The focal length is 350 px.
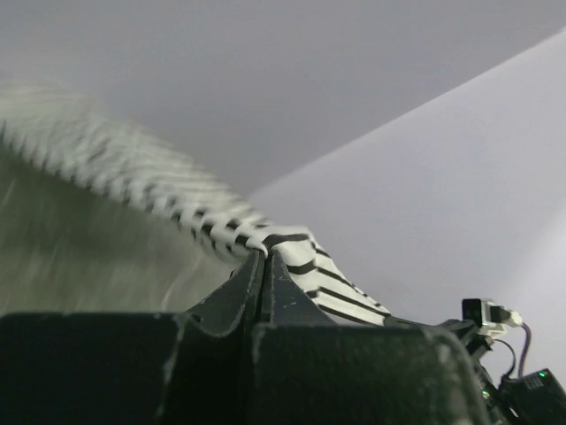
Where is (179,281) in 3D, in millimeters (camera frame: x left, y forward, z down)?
(197, 663, 127)

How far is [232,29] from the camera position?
0.47 m

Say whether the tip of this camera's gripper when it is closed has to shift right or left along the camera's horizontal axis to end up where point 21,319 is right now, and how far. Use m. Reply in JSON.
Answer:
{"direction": "left", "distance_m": 0.020}

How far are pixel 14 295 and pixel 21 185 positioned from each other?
0.15 m

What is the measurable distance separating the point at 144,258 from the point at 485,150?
0.76 m

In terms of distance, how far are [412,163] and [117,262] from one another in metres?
0.68

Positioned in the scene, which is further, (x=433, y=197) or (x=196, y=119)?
(x=433, y=197)

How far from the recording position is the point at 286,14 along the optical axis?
47.6cm

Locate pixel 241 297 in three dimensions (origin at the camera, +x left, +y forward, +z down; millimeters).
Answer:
(10, 91, 22)

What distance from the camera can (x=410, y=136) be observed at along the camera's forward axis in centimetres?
85.4

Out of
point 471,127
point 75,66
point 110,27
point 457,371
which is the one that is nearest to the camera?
point 457,371

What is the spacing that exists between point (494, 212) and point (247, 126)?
22.48 inches

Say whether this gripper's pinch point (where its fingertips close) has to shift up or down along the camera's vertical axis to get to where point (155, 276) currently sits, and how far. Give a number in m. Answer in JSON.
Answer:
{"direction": "down", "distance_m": 0.093}

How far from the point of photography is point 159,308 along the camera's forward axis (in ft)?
1.96

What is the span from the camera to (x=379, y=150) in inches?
34.84

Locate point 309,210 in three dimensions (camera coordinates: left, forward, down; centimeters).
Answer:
(-7.5, 95.2, -1.2)

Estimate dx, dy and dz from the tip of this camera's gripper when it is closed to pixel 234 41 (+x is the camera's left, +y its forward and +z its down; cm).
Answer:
(6.1, 34.1, -26.5)

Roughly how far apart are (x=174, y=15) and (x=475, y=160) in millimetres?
690

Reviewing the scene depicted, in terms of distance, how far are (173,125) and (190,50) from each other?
0.574 ft

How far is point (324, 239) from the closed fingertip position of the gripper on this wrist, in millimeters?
783

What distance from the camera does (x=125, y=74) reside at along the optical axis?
19.06 inches

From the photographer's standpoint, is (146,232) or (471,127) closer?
(146,232)

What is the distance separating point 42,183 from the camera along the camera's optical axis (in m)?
0.50

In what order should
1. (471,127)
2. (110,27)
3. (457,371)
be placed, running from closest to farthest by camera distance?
(457,371), (110,27), (471,127)

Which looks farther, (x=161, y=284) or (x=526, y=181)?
(x=526, y=181)

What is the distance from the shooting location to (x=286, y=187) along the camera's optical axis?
39.02 inches

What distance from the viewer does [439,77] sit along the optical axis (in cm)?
76.2
